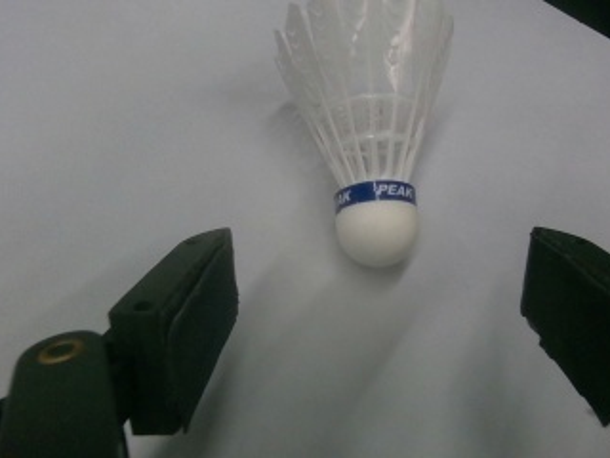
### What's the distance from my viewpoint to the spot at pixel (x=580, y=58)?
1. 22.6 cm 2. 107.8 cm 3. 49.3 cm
1.

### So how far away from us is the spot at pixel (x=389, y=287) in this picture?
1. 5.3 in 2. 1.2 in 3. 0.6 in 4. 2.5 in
1.

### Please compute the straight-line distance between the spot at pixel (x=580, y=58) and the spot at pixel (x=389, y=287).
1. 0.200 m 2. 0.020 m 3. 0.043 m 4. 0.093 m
1.

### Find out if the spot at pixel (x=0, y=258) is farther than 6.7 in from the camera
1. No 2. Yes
1.

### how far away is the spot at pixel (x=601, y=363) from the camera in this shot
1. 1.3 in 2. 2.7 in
2.

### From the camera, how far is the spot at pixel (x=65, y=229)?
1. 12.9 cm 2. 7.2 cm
1.

